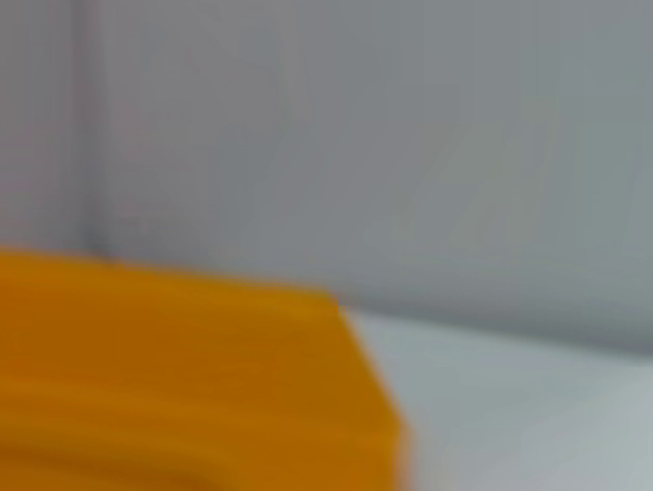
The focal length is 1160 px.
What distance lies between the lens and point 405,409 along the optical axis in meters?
0.644

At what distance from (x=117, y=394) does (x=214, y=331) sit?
59 mm

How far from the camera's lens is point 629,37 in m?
0.691

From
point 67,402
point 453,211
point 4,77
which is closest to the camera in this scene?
point 67,402

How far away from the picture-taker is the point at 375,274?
30.76 inches

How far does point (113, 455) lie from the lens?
1.261 ft

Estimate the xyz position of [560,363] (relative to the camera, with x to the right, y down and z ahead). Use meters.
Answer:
(0.141, 0.072, 0.698)

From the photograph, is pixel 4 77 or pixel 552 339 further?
pixel 552 339

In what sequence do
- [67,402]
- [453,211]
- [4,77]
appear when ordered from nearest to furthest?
[67,402]
[4,77]
[453,211]

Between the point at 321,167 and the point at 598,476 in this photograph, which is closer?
the point at 598,476

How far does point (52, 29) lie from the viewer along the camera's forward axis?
28.65 inches

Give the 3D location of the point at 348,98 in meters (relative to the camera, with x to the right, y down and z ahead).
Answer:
(0.014, -0.095, 0.744)

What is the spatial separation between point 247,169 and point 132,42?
0.360ft

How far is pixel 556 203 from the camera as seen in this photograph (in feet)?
2.413

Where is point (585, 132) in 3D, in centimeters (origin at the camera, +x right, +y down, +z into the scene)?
(16.1, -7.0, 71.6)

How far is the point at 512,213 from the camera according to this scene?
744 mm

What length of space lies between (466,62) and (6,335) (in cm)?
33.5

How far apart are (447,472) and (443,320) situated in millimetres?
204

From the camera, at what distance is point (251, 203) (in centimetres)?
78.5

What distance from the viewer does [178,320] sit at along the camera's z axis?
1.651 ft

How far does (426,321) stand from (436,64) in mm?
175

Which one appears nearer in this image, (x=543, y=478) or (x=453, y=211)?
(x=543, y=478)

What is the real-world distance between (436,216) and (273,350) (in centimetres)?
28.3
